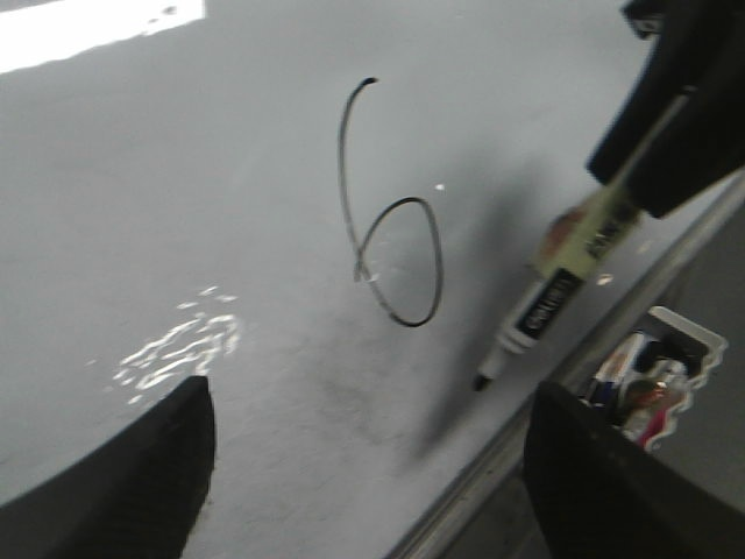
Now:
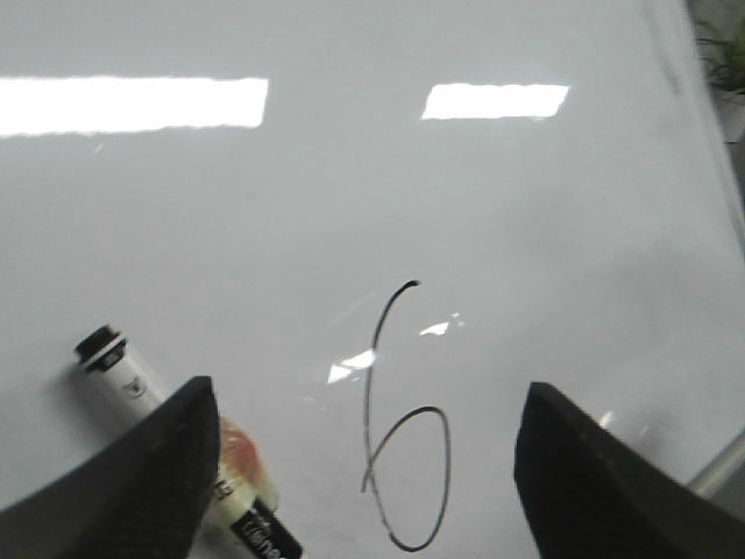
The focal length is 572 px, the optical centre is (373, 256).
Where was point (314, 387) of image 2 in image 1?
[283, 192]
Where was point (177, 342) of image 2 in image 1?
[131, 163]
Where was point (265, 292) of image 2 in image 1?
[212, 103]
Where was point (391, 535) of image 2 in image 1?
[393, 315]
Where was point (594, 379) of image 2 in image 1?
[575, 150]
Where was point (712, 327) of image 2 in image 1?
hidden
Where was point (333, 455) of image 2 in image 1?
[320, 252]
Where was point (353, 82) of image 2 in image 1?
out of view
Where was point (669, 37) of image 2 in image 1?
out of view
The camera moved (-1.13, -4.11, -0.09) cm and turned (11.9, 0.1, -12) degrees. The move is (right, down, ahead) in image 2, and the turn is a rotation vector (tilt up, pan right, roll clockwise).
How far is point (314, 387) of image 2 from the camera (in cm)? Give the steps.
Match in image 1: (283, 192)
Lens distortion: small
With the camera's turn undone = (283, 192) rotated by (-11.9, -0.1, 12) degrees = (285, 293)
Disparity in y = 293 − 387 = -94 px
Pixels from centre = 293 − 256 = 37 px
Depth = (focal length × move down − pixels from centre × move ahead) / disparity = (572 × (-4.11) − 37 × (-0.09)) / (-94) = (-2350.92 − (-3.33)) / (-94) = -2347.59 / (-94) = 25.0 cm
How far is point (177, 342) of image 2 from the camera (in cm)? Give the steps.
Match in image 1: (131, 163)
Lens distortion: small
With the camera's turn undone = (131, 163) rotated by (-11.9, -0.1, 12) degrees = (147, 234)
Disparity in y = 234 − 342 = -108 px
Pixels from centre = 234 − 256 = -22 px
Depth = (focal length × move down − pixels from centre × move ahead) / disparity = (572 × (-4.11) − (-22) × (-0.09)) / (-108) = (-2350.92 − 1.98) / (-108) = -2352.9 / (-108) = 21.8 cm
